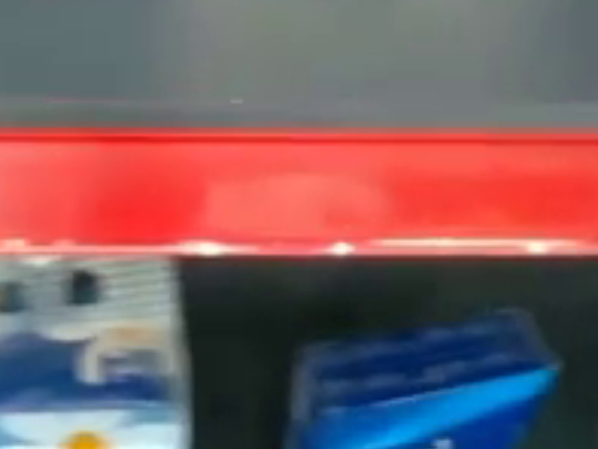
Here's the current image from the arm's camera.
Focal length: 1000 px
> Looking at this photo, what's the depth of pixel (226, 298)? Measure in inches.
31.2 in
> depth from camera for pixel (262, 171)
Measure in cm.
31.5 cm
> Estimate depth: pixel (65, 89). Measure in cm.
31.4 cm
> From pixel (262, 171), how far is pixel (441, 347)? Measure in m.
0.319 m
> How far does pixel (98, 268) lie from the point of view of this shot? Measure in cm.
50.0 cm
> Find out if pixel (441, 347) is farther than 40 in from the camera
Nope
